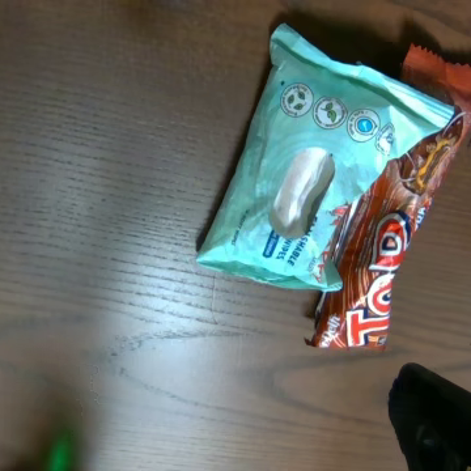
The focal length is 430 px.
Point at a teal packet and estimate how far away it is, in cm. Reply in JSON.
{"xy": [342, 118], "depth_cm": 17.9}
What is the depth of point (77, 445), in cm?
33.2
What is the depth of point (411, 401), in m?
0.087
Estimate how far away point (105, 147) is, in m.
0.220
